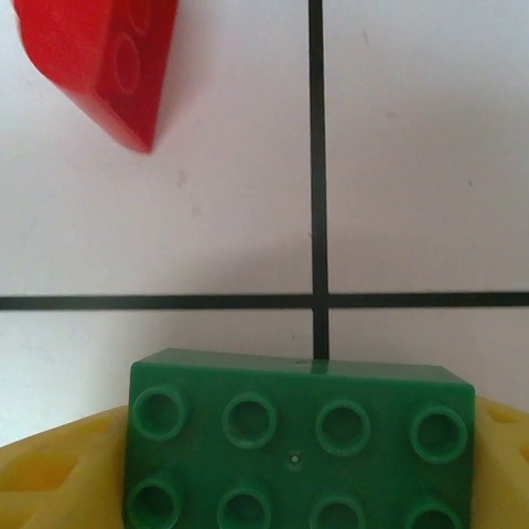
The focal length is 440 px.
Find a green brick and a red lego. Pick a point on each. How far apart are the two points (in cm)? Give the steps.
Green brick: at (243, 441), depth ≈ 7.4 cm
Red lego: at (100, 50), depth ≈ 8.7 cm
Gap in the image plane ≈ 7.9 cm
Depth gap = 8.7 − 7.4 = 1.3 cm
Total distance = √(gap in the image plane² + depth gap²) = √(7.9² + 1.3²) = 8.0 cm
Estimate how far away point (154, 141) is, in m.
0.115
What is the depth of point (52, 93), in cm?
11.9
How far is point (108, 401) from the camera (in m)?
0.108
